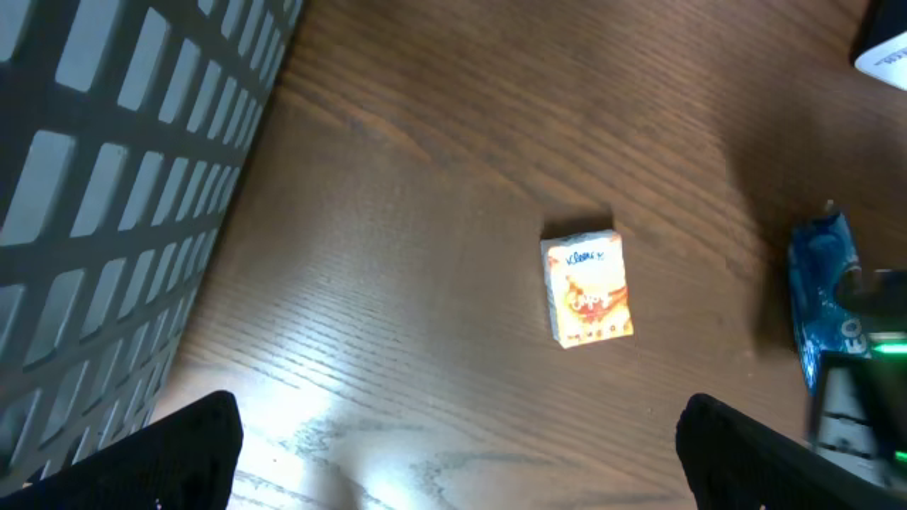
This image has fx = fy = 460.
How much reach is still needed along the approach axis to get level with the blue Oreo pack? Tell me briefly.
The approach depth from the fingertips to the blue Oreo pack is about 22.7 centimeters.

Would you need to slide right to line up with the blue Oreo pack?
yes

